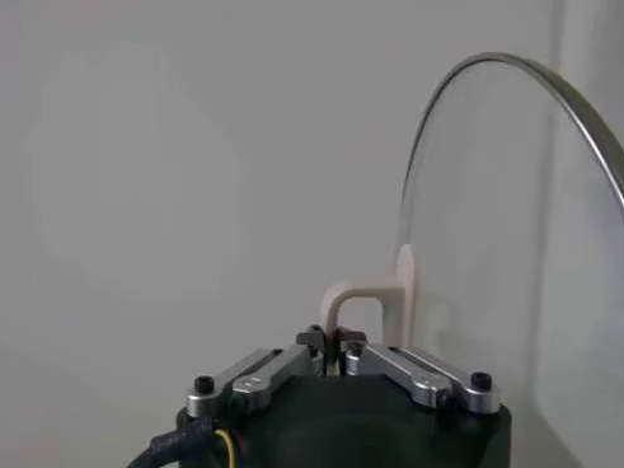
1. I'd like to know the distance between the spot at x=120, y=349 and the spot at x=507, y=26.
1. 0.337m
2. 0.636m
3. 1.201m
2
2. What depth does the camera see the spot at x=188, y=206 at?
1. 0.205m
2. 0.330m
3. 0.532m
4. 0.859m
3
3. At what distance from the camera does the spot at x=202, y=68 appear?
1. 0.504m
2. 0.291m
1
